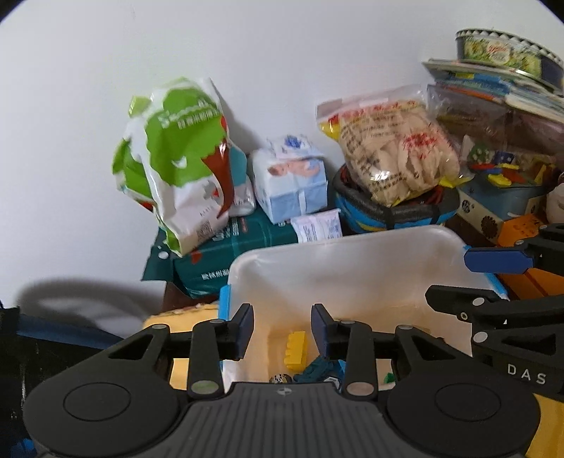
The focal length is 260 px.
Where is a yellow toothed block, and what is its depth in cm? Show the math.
Position in the image: (296, 347)
Endpoints: (284, 351), (307, 352)
Size in the image = √((307 - 284)² + (352 - 351)²) = 23 px
Physical size ≈ 2.8 cm
Depth = focal length × physical size / size in the image = 260 × 2.8 / 23 = 31.7 cm
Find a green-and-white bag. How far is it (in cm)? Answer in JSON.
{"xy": [180, 158], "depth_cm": 35.3}
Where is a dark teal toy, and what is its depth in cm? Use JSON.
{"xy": [315, 367], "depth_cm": 29.7}
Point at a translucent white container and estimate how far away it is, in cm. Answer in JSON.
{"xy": [353, 253], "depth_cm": 29.6}
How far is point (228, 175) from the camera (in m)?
0.388
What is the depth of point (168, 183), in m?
0.344
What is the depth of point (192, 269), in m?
0.414
